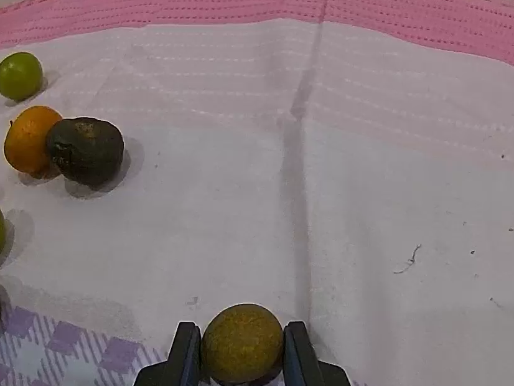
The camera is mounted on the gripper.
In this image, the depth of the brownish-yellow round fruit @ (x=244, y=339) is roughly 10.8cm.
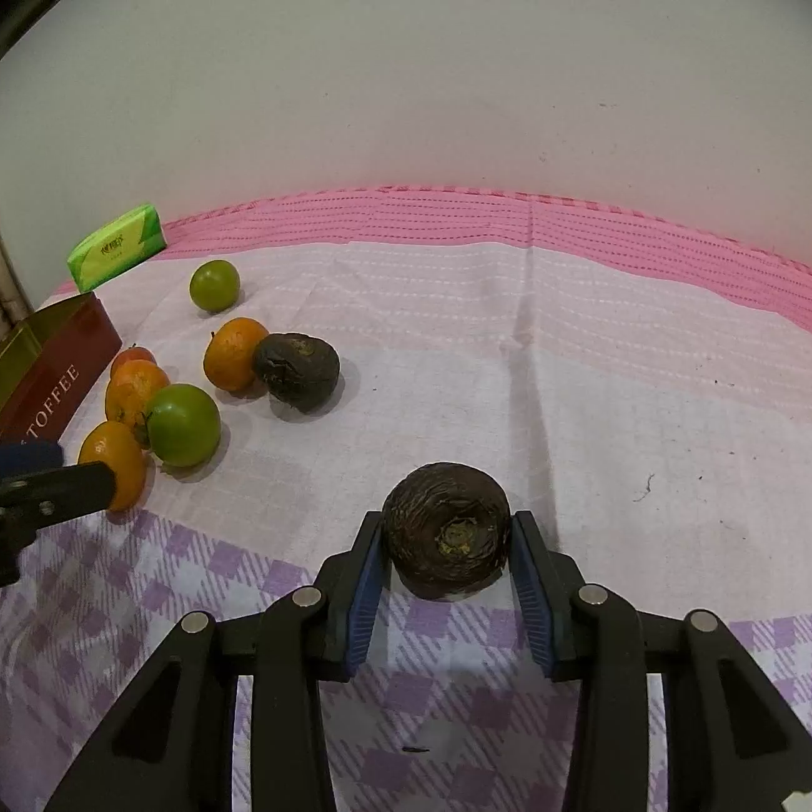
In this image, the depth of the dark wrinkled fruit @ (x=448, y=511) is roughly 10.5cm.
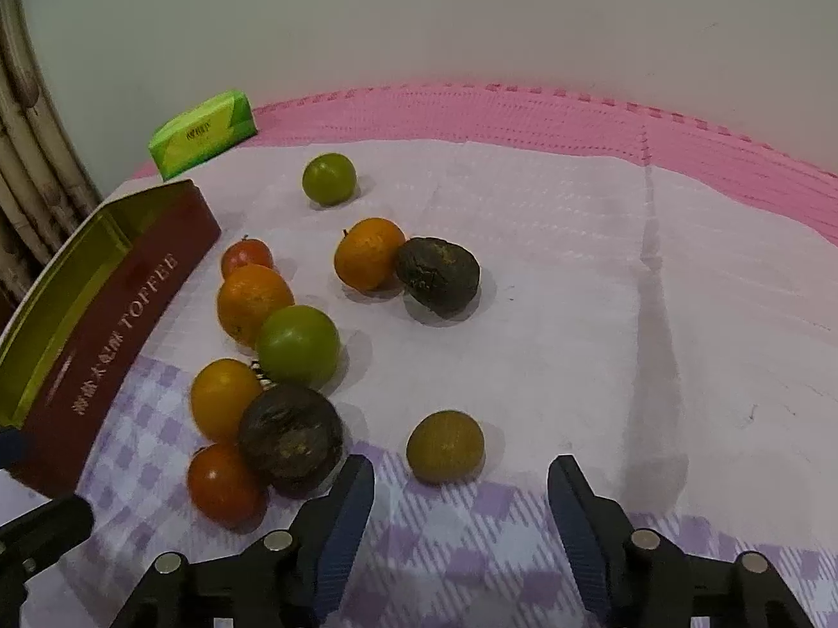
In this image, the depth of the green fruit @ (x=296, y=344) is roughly 14.1cm.
